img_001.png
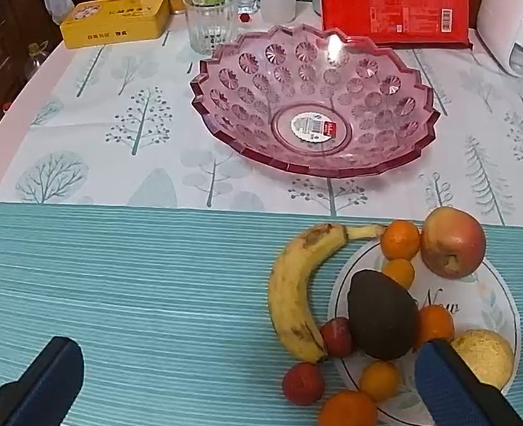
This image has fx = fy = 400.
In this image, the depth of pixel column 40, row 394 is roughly 7.9 cm.
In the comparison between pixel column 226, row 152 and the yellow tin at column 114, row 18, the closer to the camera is pixel column 226, row 152.
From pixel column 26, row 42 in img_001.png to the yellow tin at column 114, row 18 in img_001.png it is 126.1 cm.
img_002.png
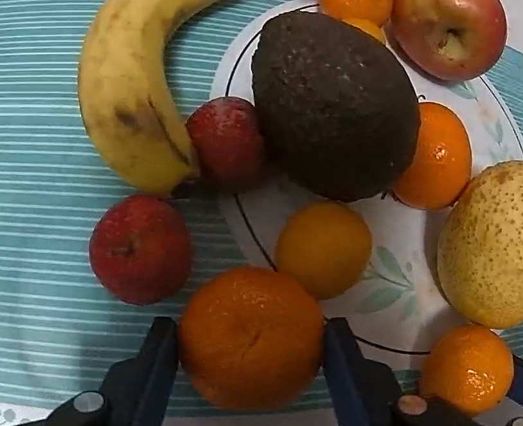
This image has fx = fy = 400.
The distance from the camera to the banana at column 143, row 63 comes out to 12.5 cm.
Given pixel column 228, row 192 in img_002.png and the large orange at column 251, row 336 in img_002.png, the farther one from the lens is pixel column 228, row 192 in img_002.png.
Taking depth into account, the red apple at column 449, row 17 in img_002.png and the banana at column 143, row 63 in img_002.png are 14.2 cm apart.
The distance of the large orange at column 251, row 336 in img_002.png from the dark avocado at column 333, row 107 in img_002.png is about 7.1 cm.
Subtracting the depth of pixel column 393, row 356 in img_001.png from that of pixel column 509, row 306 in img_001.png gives 5.7 cm.
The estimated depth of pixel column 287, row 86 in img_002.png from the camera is 12.0 cm.
